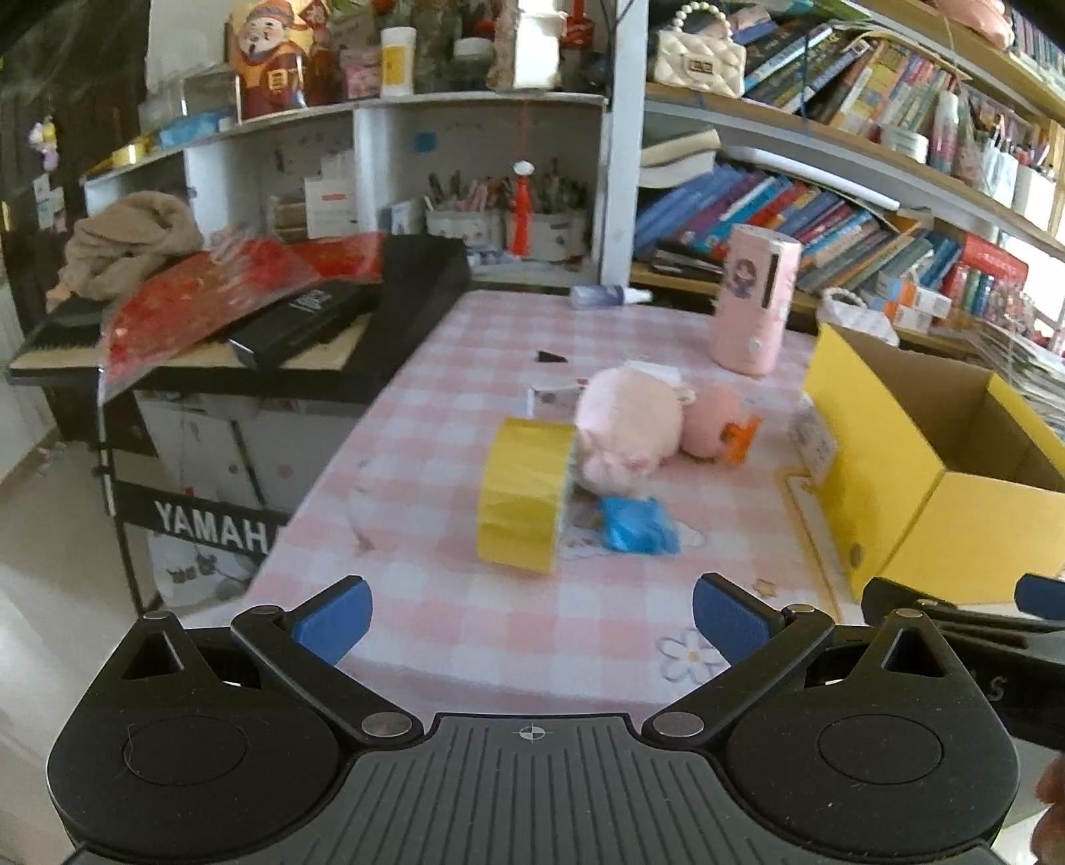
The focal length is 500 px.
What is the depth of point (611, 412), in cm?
33.6
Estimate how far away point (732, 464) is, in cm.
39.5
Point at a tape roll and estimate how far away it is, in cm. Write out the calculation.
Position in the image: (527, 505)
Edge pixels: (508, 566), (543, 421)
Size in the image = sqrt((543 - 508)^2 + (566 - 421)^2) = 149 px
True size: about 8.2 cm
Depth = focal length * true size / size in the image = 500 * 8.2 / 149 = 27.5 cm
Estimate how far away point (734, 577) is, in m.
0.299
